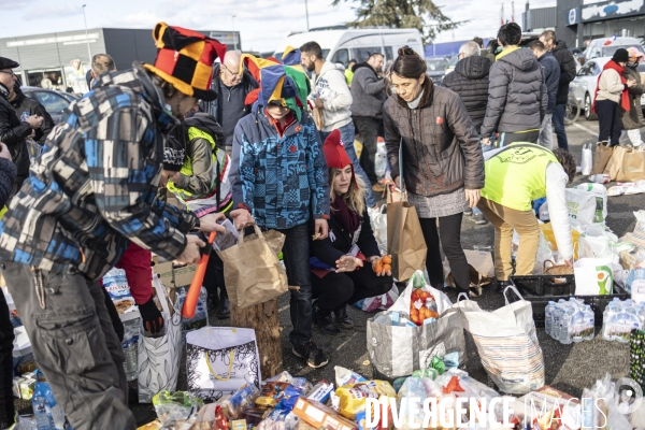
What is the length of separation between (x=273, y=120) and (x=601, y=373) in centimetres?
243

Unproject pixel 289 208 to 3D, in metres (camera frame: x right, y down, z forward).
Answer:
(-0.20, -0.04, 3.40)

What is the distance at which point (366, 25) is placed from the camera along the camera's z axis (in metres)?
28.5

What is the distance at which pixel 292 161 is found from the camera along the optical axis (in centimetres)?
335

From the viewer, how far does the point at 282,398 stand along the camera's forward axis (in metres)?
3.00

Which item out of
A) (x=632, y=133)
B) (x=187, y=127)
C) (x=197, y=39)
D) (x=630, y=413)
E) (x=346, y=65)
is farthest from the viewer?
(x=346, y=65)

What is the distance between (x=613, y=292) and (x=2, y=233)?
380 centimetres

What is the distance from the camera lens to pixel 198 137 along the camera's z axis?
3859 mm

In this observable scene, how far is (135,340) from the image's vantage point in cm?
353

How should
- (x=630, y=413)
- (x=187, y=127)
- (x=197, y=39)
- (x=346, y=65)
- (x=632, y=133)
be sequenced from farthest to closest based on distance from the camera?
1. (x=346, y=65)
2. (x=632, y=133)
3. (x=187, y=127)
4. (x=630, y=413)
5. (x=197, y=39)

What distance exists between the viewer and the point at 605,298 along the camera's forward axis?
383 centimetres

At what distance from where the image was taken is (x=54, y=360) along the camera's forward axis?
2.06 metres

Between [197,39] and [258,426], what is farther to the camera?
[258,426]

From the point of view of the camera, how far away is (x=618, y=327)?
364cm

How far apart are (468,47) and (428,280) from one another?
11.5 ft

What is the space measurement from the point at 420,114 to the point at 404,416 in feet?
6.64

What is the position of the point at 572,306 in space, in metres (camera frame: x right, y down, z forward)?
(1.63, 0.60, 3.70)

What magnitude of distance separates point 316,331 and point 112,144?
2596 millimetres

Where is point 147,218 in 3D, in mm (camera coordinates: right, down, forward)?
(-603, 13, 1953)

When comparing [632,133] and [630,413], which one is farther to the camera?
[632,133]

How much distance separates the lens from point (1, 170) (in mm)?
2859

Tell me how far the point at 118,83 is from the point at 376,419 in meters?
1.85

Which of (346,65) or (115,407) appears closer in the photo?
(115,407)
